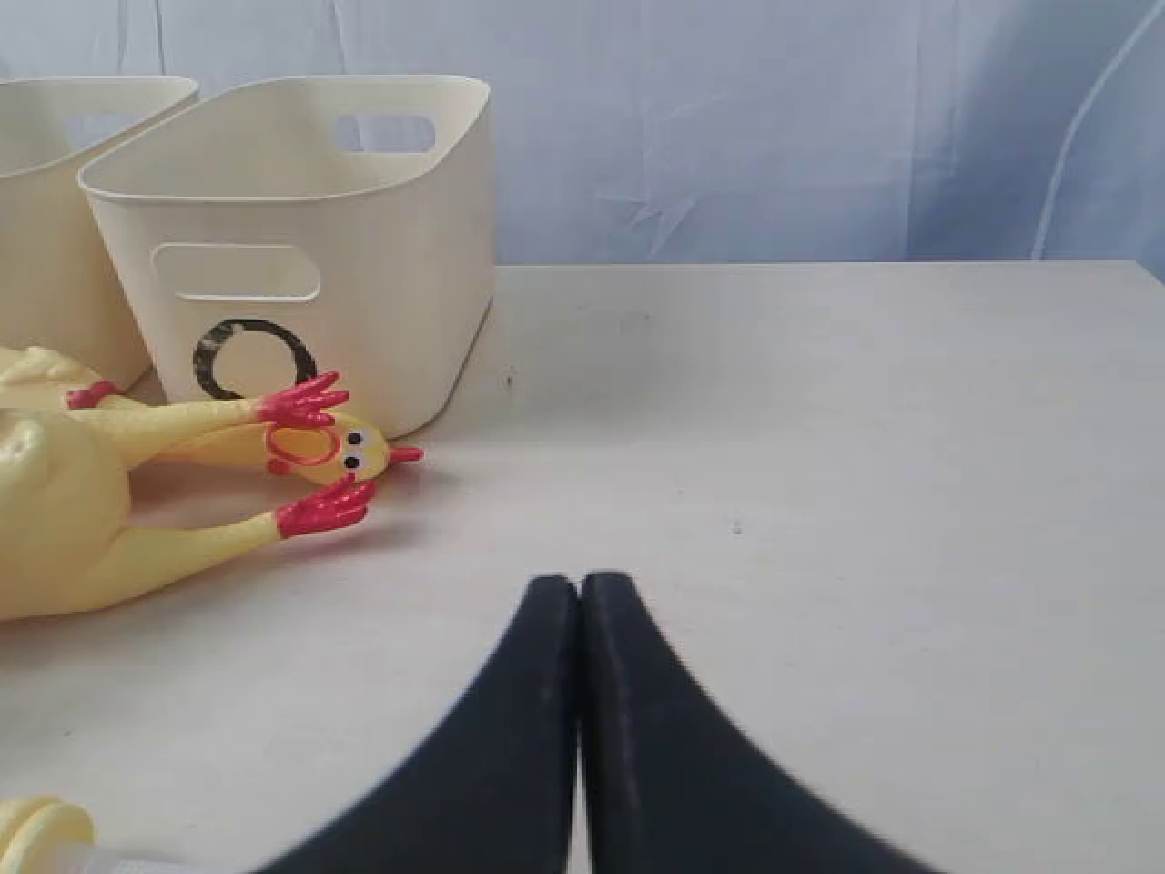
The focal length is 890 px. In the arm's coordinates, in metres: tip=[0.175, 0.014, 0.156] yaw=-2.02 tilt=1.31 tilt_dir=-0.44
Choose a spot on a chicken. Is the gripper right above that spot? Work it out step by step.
Chicken: at (110, 501)
Where the gripper would land: below the image
Gap right in the image ≈ -0.193 m
Gap up in the image ≈ 0.202 m
Image right, in the arm's axes = (cos(yaw), sin(yaw)) = (cos(-2.02), sin(-2.02)) = (-0.434, -0.901)
Image up, in the arm's axes = (-sin(yaw), cos(yaw)) = (0.901, -0.434)
Move = gap right · image right + gap up · image up = -0.193 · (-0.434, -0.901) + 0.202 · (0.901, -0.434) = (0.266, 0.086) m
Target = tip + move = (0.175, 0.014) + (0.266, 0.086) = (0.441, 0.100) m
Distance to move = √(0.266² + 0.086²) = 0.280 m
Lined up (within 0.02 m)? 0.280 ≥ 0.02, so no
